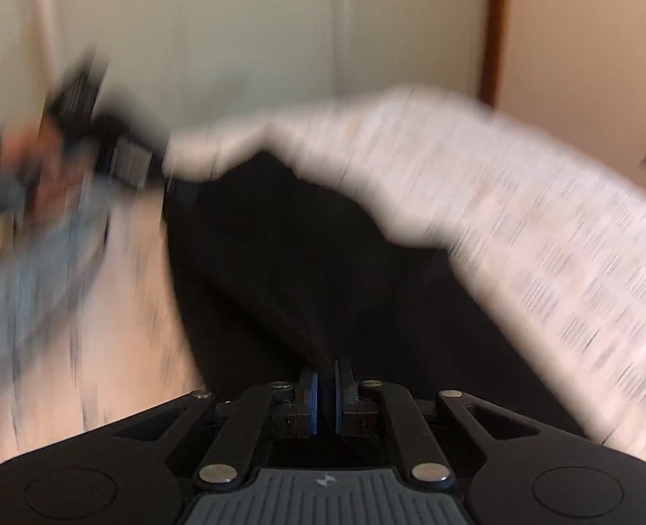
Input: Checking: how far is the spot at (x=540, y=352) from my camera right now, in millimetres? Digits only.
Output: 200
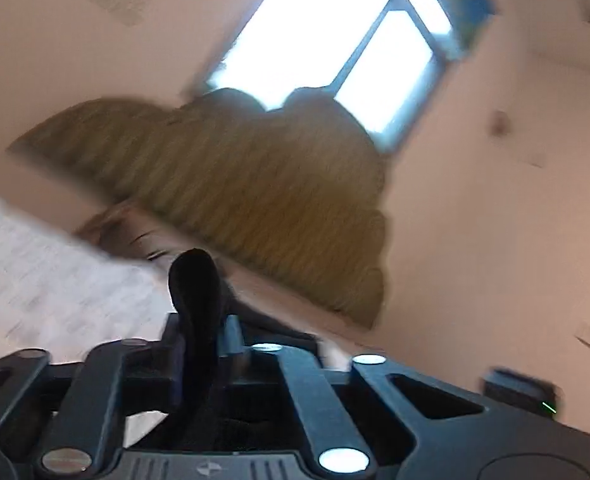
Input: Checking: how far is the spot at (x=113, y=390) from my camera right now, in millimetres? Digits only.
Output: 77
